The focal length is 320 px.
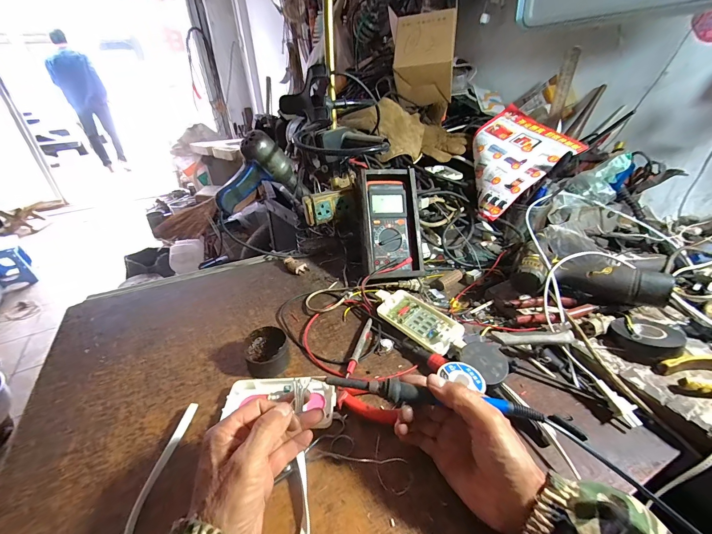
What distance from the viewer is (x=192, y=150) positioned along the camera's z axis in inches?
91.49

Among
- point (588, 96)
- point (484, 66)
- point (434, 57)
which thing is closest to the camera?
point (434, 57)

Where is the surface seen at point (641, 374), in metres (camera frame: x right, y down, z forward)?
(0.353, 0.134, 0.396)

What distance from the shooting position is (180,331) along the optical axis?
0.493 m

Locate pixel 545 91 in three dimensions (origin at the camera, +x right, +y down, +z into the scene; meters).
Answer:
(0.529, -0.488, 0.891)

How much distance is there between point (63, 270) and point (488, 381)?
2833mm

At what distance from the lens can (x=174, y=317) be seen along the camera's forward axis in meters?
0.522

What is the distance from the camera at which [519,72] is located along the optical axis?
1.068 m

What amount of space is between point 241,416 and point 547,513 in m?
0.256

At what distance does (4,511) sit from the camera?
29.0cm

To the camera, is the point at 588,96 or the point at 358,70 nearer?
the point at 588,96

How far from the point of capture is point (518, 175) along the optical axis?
68.3 centimetres

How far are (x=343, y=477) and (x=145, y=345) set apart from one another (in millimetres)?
345

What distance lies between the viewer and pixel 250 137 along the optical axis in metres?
0.549

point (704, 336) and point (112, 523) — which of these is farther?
point (704, 336)

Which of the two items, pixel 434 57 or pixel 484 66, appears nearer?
pixel 434 57

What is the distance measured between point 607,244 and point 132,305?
35.82 inches

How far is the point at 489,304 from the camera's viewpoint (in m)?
0.538

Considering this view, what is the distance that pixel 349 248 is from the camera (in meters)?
0.676

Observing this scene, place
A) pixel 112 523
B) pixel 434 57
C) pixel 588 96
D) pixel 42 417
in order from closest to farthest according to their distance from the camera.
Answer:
1. pixel 112 523
2. pixel 42 417
3. pixel 434 57
4. pixel 588 96

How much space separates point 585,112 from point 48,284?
288.4cm

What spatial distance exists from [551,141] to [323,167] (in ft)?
1.722

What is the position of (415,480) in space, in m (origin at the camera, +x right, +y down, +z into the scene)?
(0.059, 0.210, 0.315)
